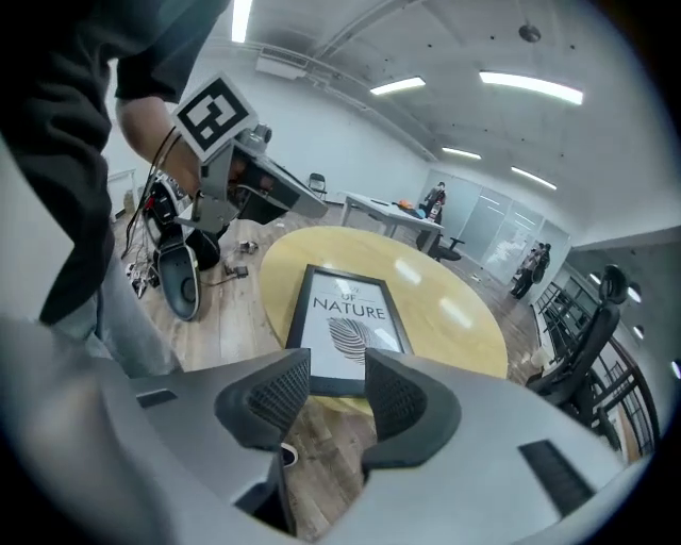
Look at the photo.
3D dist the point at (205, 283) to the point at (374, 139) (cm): 530
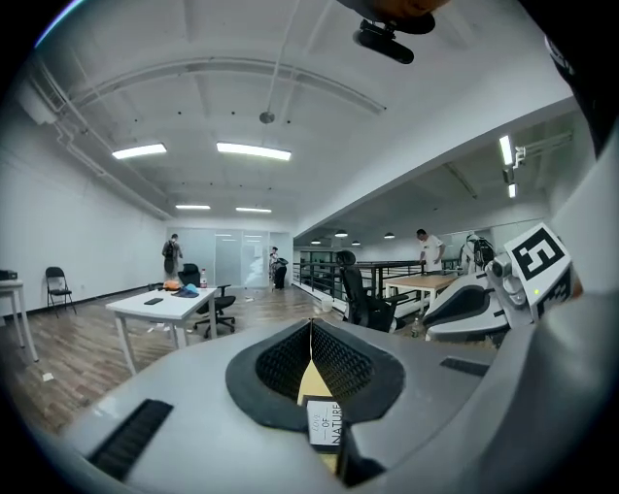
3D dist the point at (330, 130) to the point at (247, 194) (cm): 403
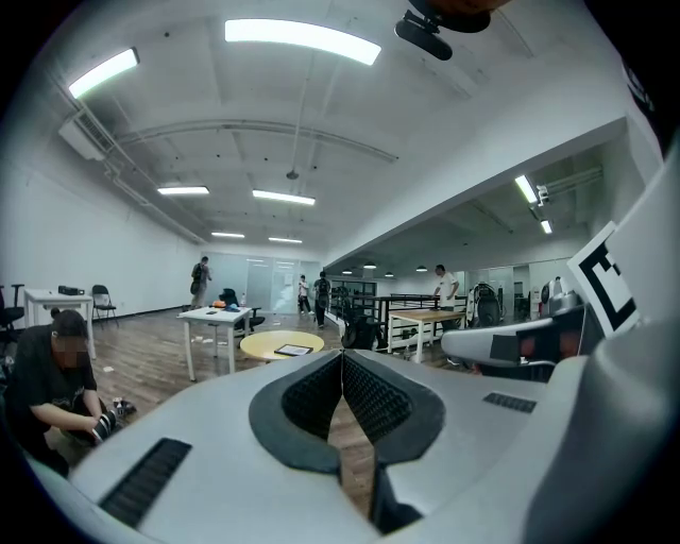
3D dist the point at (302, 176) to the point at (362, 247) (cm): 225
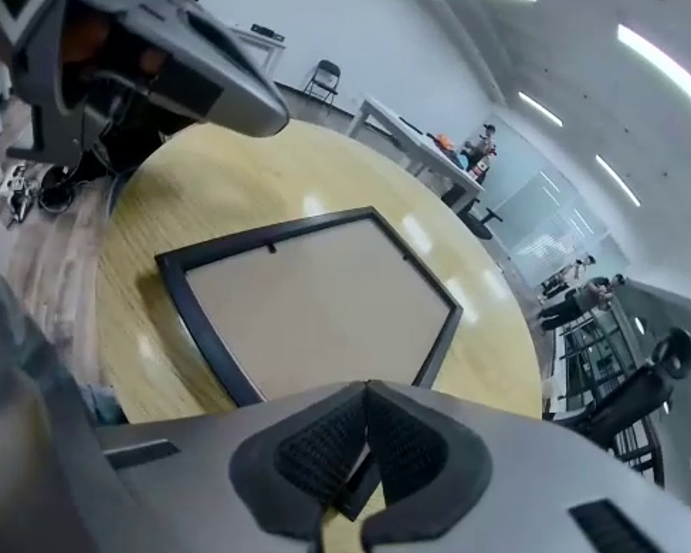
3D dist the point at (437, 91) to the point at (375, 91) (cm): 152
